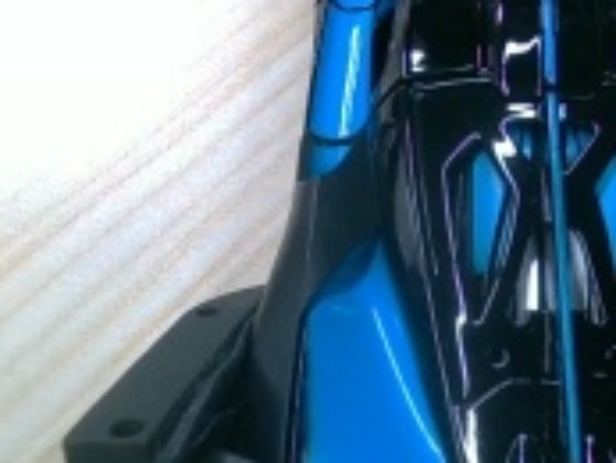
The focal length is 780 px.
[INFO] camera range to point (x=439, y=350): 7.1 cm
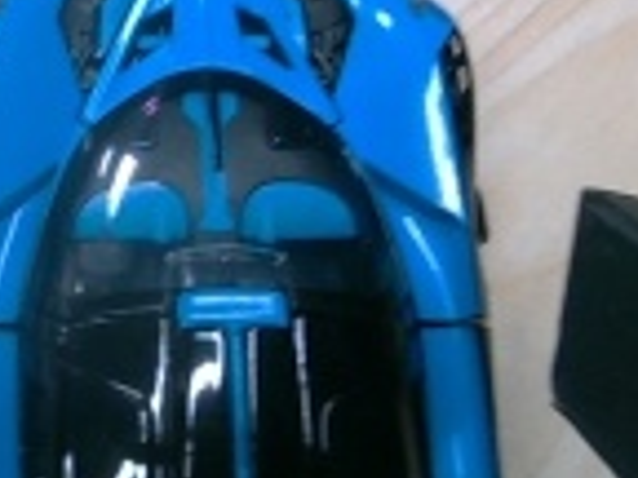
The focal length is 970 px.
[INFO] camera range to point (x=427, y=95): 11.3 cm
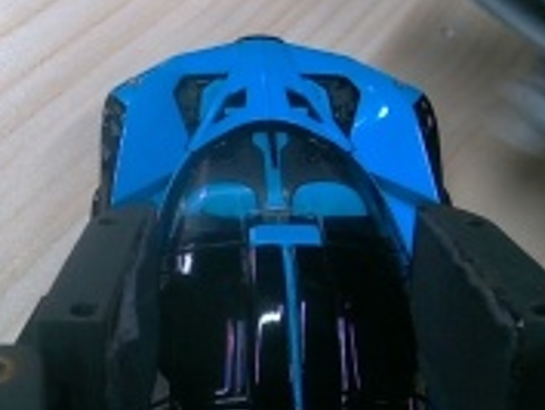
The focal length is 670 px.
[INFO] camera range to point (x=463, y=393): 8.0 cm
